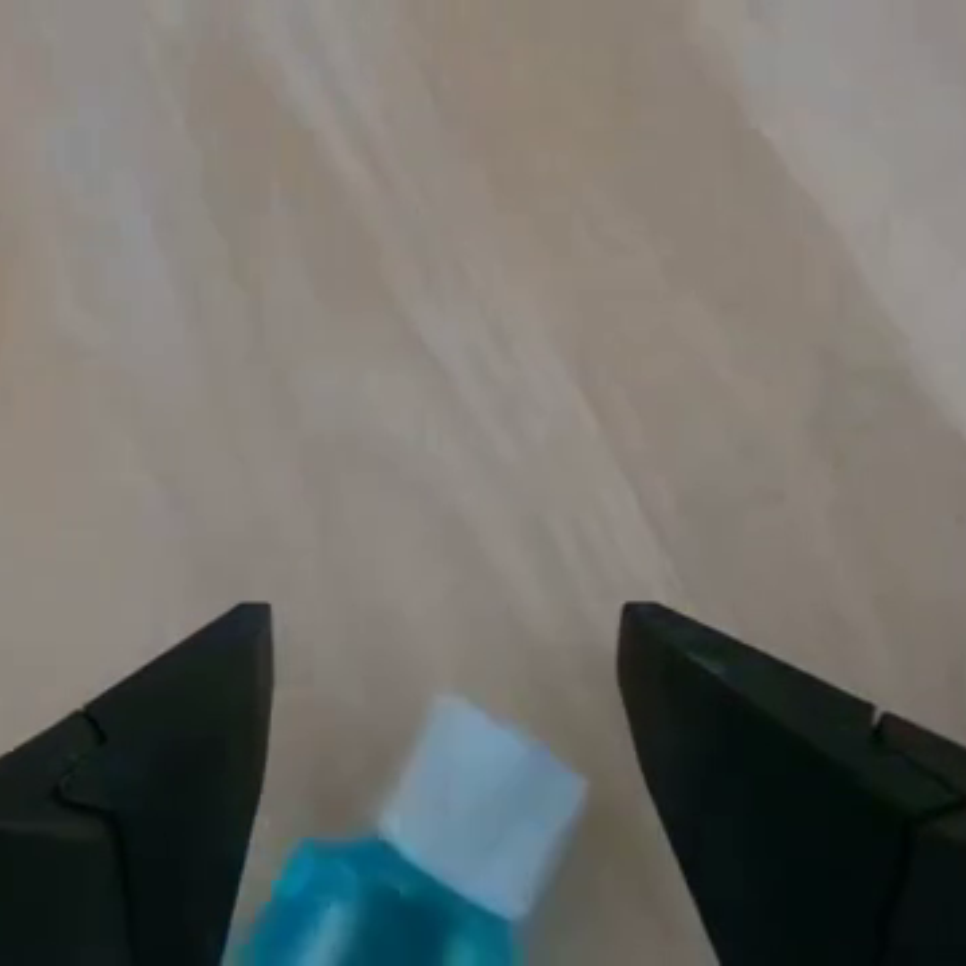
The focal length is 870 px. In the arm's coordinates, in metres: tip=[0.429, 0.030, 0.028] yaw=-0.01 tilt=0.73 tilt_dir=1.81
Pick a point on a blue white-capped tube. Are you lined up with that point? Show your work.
Blue white-capped tube: pixel (422, 846)
Where the gripper would land, going straight down: (465, 661)
Offset right in the picture ≈ -0.007 m
Offset up in the picture ≈ -0.026 m
Picture right, in the arm's axes = (cos(yaw), sin(yaw)) = (cos(-0.01), sin(-0.01)) = (1.000, -0.010)
Picture up, in the arm's axes = (-sin(yaw), cos(yaw)) = (0.010, 1.000)
Move = offset right × picture right + offset up × picture up = -0.007 × (1.000, -0.010) + (-0.026) × (0.010, 1.000) = (-0.007, -0.026) m
Goal = tip + move = (0.429, 0.030) + (-0.007, -0.026) = (0.422, 0.004) m
Length of the move = √((-0.007)² + (-0.026)²) = 0.027 m
Lined up (within 0.02 m)? 0.027 ≥ 0.02, so no
